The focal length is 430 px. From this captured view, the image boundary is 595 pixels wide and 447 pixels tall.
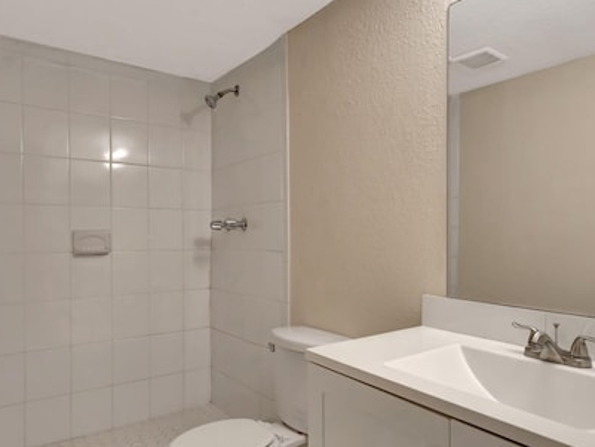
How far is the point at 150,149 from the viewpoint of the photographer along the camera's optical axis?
2540 mm

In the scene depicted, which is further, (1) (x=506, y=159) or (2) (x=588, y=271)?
(1) (x=506, y=159)

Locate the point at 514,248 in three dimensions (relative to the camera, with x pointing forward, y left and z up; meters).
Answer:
(1.12, -0.60, -0.07)

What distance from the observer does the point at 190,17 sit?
6.36 feet

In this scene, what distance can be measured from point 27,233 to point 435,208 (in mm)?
1962

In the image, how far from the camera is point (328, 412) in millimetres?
979

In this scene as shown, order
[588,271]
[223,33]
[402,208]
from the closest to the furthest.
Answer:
[588,271] < [402,208] < [223,33]

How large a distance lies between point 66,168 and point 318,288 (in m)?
1.46

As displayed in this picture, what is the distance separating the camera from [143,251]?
8.18 ft

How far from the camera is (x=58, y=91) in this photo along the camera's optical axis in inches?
91.1

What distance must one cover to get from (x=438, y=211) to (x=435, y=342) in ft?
1.36

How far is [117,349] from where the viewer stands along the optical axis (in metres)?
2.41

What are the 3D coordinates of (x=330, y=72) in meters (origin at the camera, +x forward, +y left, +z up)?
(1.77, -0.14, 0.61)

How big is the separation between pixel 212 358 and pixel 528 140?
219cm

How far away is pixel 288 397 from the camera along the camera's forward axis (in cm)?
168

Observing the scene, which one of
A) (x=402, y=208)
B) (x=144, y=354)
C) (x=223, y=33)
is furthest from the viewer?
(x=144, y=354)

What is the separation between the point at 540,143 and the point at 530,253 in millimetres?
290

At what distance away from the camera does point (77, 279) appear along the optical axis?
2.33m

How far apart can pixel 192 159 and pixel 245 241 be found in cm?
68

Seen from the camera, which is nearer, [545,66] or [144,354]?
[545,66]

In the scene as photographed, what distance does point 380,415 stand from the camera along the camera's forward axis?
0.83 meters

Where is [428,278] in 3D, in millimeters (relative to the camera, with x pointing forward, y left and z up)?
(1325, -420, -177)

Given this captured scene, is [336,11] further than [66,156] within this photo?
No
